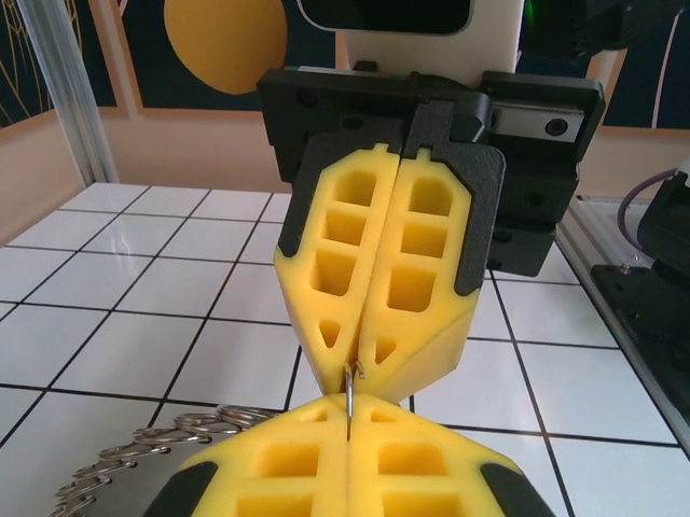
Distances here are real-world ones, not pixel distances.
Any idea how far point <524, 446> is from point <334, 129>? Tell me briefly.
As the crow flies, point <524, 446> to point <334, 129> is 288 mm.
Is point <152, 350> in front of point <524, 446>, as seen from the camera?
no
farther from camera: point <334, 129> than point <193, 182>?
no
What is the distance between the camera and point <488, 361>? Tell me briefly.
Point <488, 361> has a depth from the camera of 384 mm.
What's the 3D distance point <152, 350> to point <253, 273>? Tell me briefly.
Going straight from point <152, 350> to point <253, 273> covers 143 mm.
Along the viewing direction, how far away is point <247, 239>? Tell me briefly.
The camera is separated from point <247, 239> by 550 mm.
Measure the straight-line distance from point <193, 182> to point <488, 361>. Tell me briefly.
The estimated distance from point <488, 361> to point <193, 182> is 571 mm.
